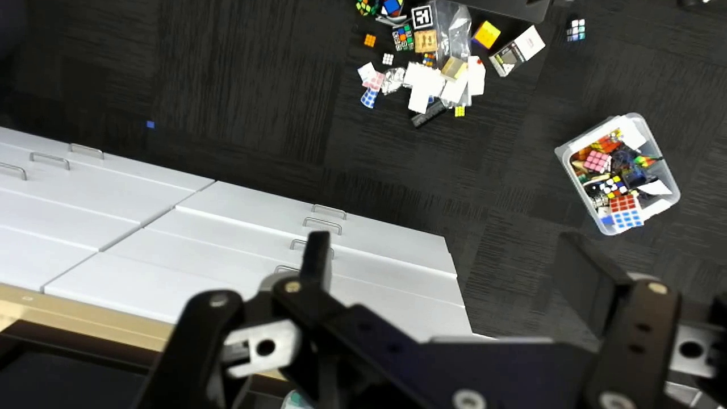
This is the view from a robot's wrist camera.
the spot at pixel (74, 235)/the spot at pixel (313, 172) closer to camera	spot at pixel (74, 235)
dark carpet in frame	True.
